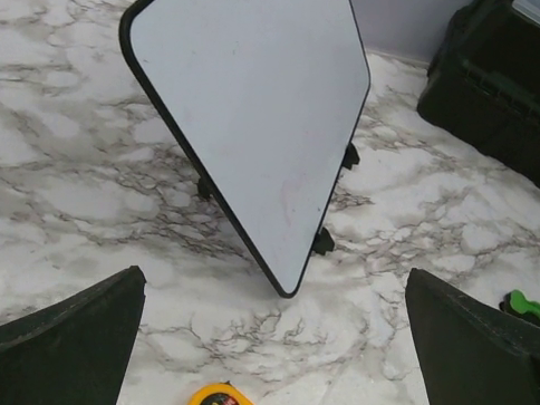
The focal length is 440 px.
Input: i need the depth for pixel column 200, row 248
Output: 46.9 cm.
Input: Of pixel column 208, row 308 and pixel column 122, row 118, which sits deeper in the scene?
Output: Pixel column 122, row 118.
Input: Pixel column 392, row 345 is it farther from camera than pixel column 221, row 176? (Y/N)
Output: Y.
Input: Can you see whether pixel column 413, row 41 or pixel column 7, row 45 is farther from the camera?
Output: Pixel column 413, row 41.
